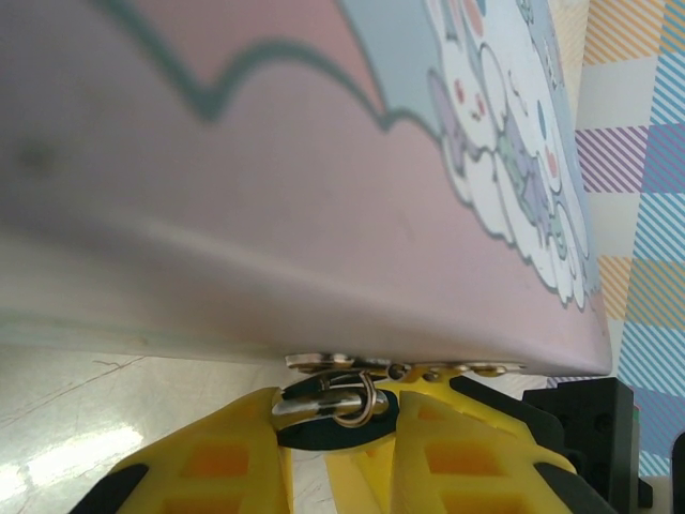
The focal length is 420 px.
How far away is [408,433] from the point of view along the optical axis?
0.238 feet

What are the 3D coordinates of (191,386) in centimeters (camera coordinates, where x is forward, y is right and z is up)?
(13.7, -4.8, -4.2)

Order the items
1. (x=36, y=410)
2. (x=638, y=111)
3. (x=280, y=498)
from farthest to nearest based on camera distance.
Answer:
1. (x=638, y=111)
2. (x=36, y=410)
3. (x=280, y=498)

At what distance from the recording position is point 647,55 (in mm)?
551

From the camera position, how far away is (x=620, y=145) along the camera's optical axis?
57.4 centimetres

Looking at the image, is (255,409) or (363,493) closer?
(255,409)

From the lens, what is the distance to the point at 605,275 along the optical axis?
23.30 inches

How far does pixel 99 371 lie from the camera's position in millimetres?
114

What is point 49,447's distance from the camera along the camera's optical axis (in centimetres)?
10.6

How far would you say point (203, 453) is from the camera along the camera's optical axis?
0.223ft

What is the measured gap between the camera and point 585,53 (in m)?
0.594

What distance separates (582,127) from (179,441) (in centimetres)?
69.0

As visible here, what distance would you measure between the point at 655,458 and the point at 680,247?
0.949ft

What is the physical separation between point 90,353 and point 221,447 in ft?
0.207

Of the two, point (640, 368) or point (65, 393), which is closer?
point (65, 393)

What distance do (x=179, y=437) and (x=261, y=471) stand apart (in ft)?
0.058

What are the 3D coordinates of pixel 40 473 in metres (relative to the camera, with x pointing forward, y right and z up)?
(0.105, -0.075, -0.055)
